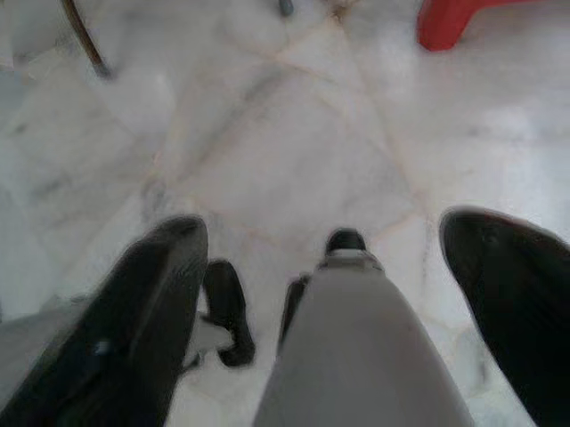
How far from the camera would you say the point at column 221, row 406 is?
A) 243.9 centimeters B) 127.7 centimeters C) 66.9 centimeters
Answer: C
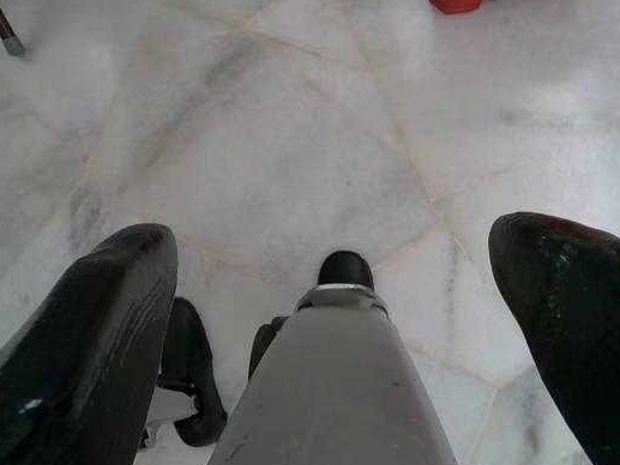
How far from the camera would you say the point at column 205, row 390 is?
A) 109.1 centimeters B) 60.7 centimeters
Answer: B
